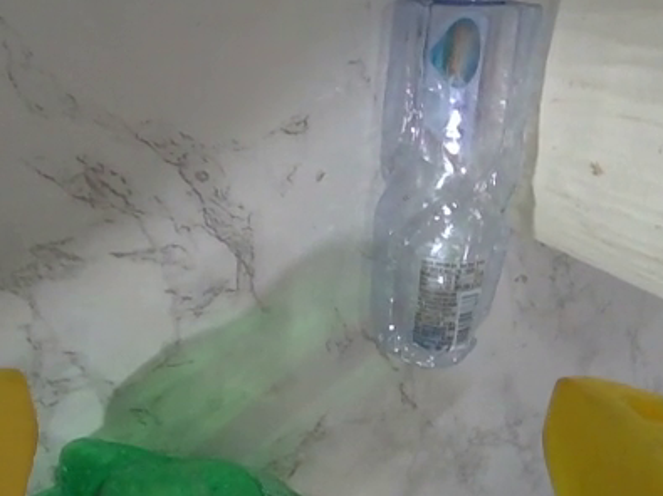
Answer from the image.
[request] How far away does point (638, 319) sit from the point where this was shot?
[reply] About 600 mm
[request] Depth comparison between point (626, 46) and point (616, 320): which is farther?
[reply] Point (616, 320)
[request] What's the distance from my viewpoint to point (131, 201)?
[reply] About 214 mm
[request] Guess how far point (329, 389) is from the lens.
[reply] About 326 mm
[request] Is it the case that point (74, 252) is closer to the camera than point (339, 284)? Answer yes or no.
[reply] Yes
